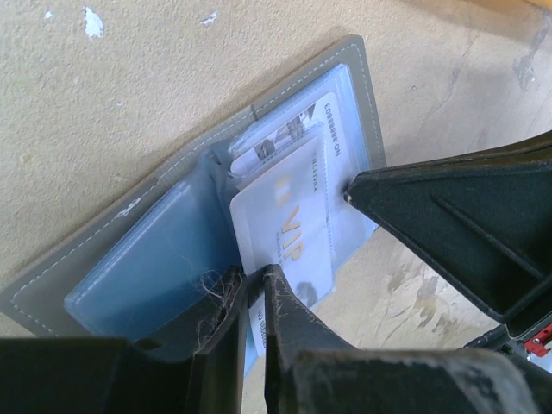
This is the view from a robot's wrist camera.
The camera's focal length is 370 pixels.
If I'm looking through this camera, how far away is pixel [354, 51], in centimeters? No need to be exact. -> About 16 centimeters from the camera.
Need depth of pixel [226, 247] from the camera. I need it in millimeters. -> Its depth is about 151 millimeters.
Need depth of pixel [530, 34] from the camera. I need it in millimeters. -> The depth is 243 millimeters.
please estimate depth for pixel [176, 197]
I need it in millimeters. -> That's 134 millimeters.
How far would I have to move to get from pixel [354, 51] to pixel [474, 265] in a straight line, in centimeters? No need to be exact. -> Around 10 centimeters, point to point.
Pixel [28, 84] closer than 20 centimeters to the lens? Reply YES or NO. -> YES
